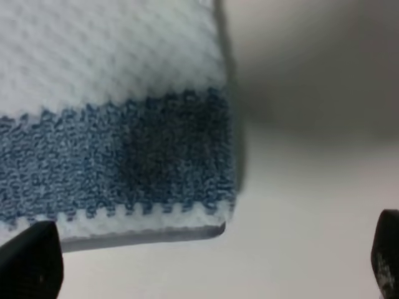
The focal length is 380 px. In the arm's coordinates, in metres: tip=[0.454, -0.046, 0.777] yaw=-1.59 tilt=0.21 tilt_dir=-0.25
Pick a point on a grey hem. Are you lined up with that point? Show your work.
Grey hem: at (143, 235)
Spot straight below the gripper: (207, 212)
Error right in the picture: about -0.026 m
Error up in the picture: about -0.010 m
Picture right, in the arm's axes = (cos(yaw), sin(yaw)) = (cos(-1.59), sin(-1.59)) = (-0.019, -1.000)
Picture up, in the arm's axes = (-sin(yaw), cos(yaw)) = (1.000, -0.019)
Move = error right * picture right + error up * picture up = -0.026 * (-0.019, -1.000) + (-0.010) * (1.000, -0.019) = (-0.010, 0.026) m
New position = tip + move = (0.454, -0.046) + (-0.010, 0.026) = (0.444, -0.020) m
Distance to move = sqrt((-0.010)^2 + 0.026^2) = 0.028 m
Lined up (within 0.02 m)? 0.028 >= 0.02, so no
